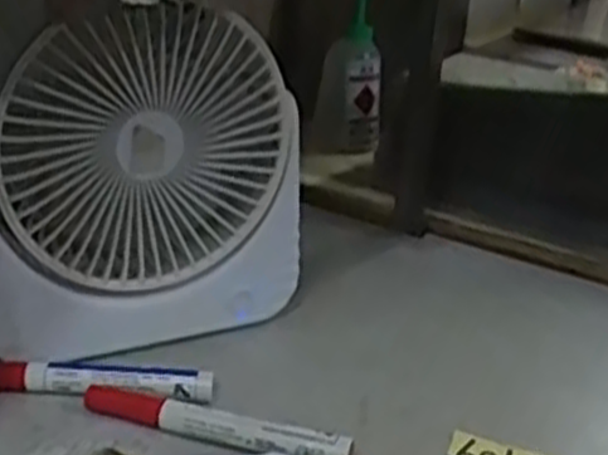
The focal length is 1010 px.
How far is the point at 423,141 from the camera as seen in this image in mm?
772

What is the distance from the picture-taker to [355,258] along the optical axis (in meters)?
0.708

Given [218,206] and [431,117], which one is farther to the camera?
[431,117]

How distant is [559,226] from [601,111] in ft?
0.362

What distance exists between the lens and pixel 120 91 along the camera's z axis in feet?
1.731

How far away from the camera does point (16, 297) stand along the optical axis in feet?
1.780

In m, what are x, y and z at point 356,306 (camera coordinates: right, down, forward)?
(0.034, 0.050, 0.640)

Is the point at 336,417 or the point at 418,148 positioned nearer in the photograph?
the point at 336,417

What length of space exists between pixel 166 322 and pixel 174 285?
22mm

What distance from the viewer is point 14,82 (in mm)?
507

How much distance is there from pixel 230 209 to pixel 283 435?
0.488ft

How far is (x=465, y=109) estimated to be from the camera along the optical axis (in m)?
0.837

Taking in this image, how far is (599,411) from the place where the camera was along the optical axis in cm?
56.4

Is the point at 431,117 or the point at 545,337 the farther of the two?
the point at 431,117

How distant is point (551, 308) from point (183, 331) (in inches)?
9.43

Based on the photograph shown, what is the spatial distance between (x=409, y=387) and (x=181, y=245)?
154 millimetres

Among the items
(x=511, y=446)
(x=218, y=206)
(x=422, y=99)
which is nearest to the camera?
(x=511, y=446)

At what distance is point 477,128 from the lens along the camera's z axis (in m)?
0.839

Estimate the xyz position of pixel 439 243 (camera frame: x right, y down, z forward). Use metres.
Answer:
(0.102, 0.012, 0.755)

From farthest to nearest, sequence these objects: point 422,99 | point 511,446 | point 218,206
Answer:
point 422,99, point 218,206, point 511,446

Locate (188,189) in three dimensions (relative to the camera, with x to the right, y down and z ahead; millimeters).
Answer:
(-65, -22, 572)

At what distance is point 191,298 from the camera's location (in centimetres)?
59.1

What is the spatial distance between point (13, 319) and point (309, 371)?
171 millimetres
